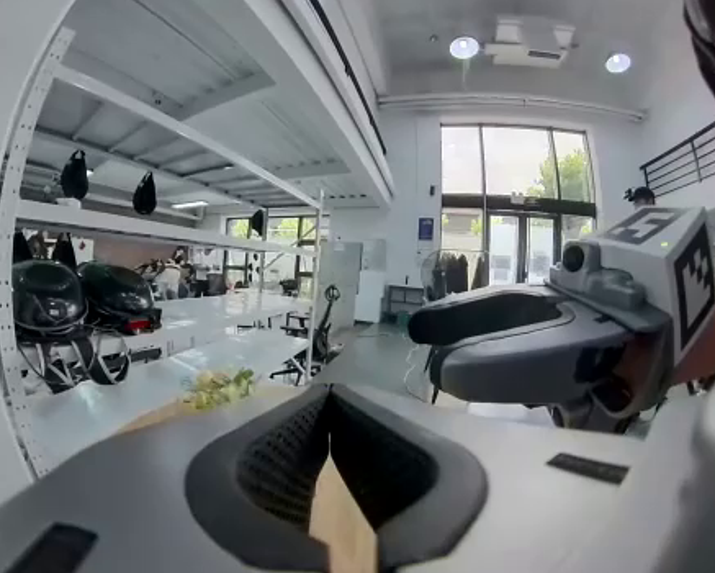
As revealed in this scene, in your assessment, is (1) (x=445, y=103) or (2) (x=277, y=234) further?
(2) (x=277, y=234)

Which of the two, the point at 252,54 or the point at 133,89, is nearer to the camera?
the point at 252,54

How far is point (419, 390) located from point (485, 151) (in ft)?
15.913

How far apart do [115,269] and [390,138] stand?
5.238 meters

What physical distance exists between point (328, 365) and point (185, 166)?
2224 mm

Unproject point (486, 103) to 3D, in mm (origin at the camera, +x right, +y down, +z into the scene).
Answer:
(2725, -3561, 3999)

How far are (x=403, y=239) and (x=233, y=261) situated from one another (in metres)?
3.817

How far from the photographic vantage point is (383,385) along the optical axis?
218.0cm

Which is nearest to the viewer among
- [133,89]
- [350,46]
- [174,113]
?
[133,89]

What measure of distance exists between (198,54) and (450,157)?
4760 millimetres

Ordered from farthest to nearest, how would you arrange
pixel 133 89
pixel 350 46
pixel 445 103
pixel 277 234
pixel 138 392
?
pixel 277 234 > pixel 445 103 > pixel 350 46 > pixel 133 89 > pixel 138 392

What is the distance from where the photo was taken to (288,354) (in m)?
1.813

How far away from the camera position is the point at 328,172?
10.766ft

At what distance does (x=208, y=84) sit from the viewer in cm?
146.6

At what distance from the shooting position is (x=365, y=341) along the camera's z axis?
3.590 m

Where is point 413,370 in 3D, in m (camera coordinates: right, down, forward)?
(0.577, 0.866, 2.507)

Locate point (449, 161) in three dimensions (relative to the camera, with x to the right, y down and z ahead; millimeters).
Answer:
(1947, -2526, 4634)

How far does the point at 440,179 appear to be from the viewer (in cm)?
455.3

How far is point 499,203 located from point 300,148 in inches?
156.12

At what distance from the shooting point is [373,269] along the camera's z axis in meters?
4.836

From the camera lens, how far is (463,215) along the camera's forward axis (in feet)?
15.374

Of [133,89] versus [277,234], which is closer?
[133,89]

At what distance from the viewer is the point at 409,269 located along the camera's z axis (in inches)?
187.52
